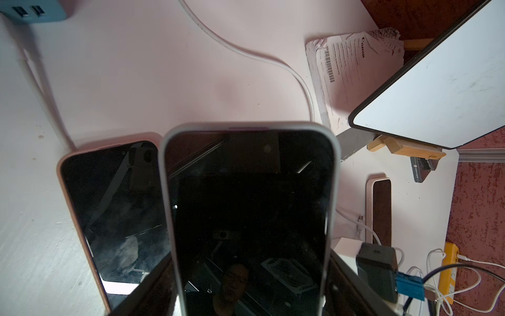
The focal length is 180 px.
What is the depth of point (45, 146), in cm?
14.1
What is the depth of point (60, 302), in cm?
14.6
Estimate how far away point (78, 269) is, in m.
0.15
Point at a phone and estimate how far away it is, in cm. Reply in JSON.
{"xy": [377, 186], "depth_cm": 34.7}
